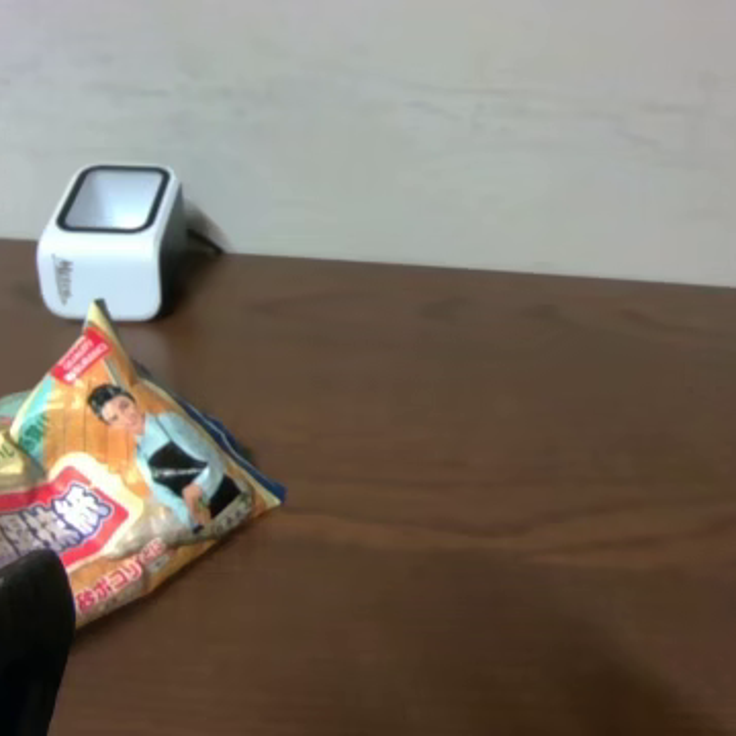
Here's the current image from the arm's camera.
Input: Say how far the tool tip is from the snack bag at (x=113, y=481).
Output: 22.1 cm in a straight line.
Input: How far does the arm still need to advance before the fingertips are even with the small white box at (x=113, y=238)?
Output: That'd be 38.8 cm.
Input: sideways offset the small white box vs gripper
Output: Looks like 20.2 cm to the left.
